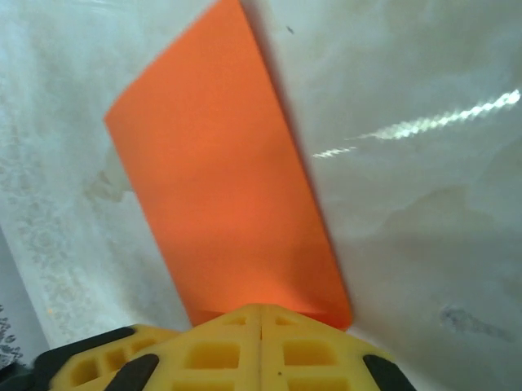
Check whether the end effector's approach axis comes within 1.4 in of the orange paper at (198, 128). no
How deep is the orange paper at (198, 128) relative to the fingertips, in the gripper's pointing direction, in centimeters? 4.0 cm
